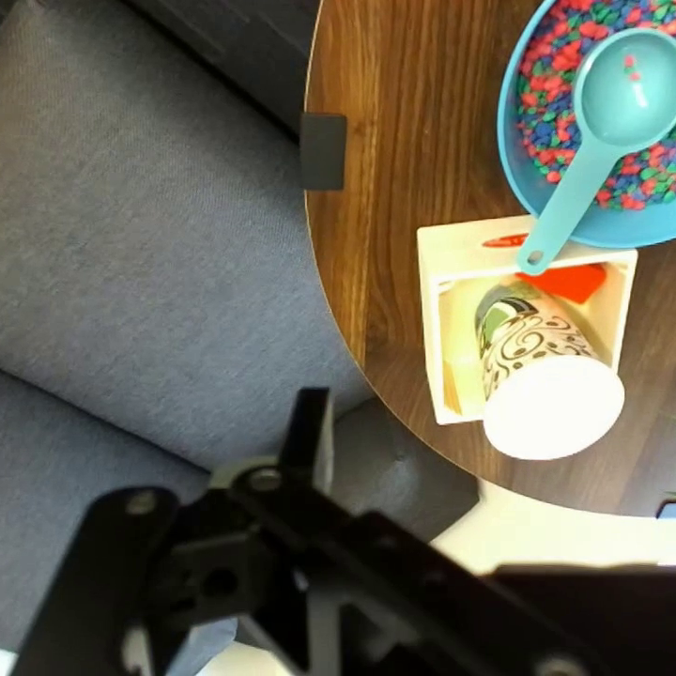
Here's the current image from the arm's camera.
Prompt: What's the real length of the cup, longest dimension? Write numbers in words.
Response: twelve centimetres

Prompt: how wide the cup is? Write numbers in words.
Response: eight centimetres

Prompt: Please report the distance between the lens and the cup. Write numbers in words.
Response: forty-two centimetres

